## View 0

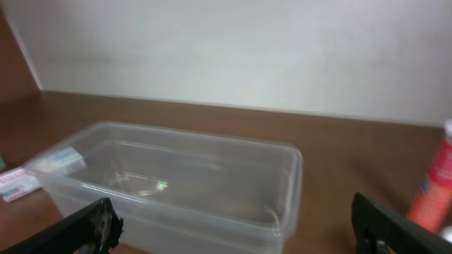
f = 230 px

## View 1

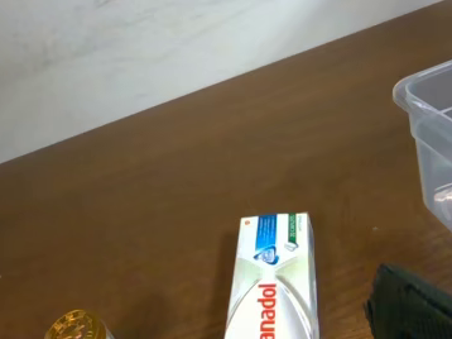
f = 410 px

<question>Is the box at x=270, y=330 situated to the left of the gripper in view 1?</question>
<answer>No</answer>
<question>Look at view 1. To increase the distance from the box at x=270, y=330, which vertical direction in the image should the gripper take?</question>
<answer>Up</answer>
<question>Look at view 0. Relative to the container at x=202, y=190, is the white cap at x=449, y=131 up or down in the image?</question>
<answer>Up</answer>
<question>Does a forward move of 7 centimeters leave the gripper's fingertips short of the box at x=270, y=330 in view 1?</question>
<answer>Yes</answer>
